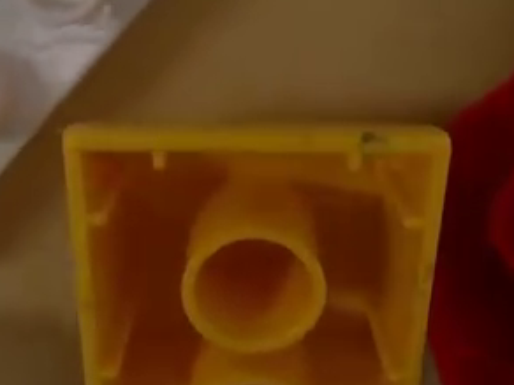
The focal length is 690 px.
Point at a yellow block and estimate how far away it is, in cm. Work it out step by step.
Position in the image: (256, 262)
Opposite edges: (85, 368), (419, 368)
Size in pixels = 419 - 85 = 334 px
True size ≈ 3.3 cm
Depth = focal length × true size / size in pixels = 690 × 3.3 / 334 = 6.8 cm
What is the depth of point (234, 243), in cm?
7.0
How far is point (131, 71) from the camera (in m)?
0.081
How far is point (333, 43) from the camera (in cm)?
8.1
